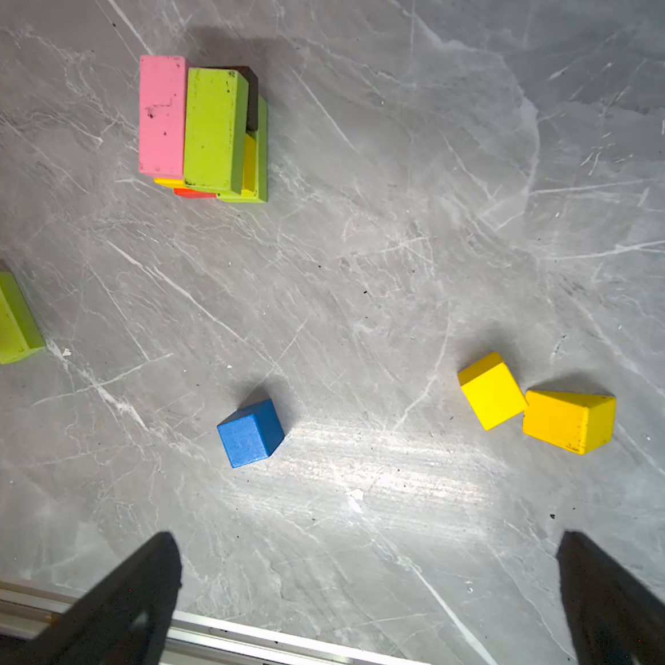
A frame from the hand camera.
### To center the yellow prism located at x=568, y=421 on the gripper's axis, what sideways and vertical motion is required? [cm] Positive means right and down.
+12.4, +6.3

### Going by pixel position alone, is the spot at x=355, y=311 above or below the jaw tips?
above

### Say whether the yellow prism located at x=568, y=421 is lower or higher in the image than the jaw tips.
higher

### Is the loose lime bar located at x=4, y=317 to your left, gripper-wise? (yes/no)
yes

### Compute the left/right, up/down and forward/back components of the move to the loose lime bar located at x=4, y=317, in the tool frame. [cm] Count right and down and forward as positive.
-27.1, +3.4, +20.5

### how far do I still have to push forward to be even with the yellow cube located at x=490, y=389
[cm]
12.8

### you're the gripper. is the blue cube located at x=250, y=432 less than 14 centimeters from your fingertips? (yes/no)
no

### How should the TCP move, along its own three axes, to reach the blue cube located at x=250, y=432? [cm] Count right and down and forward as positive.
-7.6, +8.4, +14.0

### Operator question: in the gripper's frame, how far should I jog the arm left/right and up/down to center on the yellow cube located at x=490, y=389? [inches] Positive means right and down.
+3.0, +1.7

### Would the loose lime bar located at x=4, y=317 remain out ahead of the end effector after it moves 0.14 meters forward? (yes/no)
yes

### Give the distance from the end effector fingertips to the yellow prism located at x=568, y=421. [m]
0.185

